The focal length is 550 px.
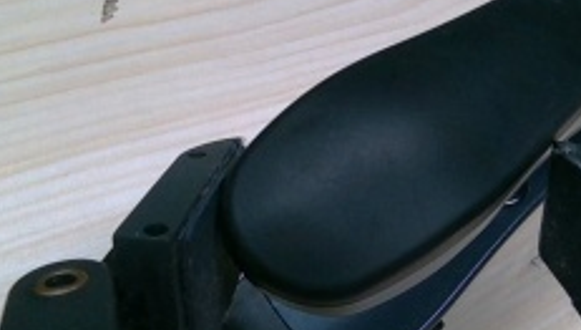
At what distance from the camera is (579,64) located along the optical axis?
9.3cm

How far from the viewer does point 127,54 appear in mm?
221

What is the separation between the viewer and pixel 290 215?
0.260 feet

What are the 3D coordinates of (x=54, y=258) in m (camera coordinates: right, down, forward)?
(-0.072, 0.029, 0.178)

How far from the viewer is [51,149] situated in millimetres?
199

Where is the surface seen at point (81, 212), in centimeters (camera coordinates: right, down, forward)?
(-6.7, 1.6, 18.7)

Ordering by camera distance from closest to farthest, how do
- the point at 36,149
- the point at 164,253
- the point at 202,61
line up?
1. the point at 164,253
2. the point at 36,149
3. the point at 202,61

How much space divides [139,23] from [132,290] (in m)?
0.174

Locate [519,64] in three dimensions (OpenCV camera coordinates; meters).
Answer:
(0.041, -0.018, 0.095)

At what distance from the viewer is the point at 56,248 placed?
18.0 cm

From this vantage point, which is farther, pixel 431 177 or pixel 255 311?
pixel 255 311

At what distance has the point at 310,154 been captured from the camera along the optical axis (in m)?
0.083

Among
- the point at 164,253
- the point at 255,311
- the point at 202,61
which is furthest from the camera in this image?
the point at 202,61

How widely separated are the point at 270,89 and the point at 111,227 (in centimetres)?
7.6

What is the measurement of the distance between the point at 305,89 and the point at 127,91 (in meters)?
0.066

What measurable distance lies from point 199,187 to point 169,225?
0.036 feet

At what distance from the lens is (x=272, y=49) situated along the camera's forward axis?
0.225 m

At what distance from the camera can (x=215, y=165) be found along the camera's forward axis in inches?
3.68

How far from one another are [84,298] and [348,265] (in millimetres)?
38

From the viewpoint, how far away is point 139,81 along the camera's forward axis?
8.45 inches

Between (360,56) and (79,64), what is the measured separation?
10.8 cm

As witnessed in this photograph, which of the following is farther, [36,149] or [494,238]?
[36,149]
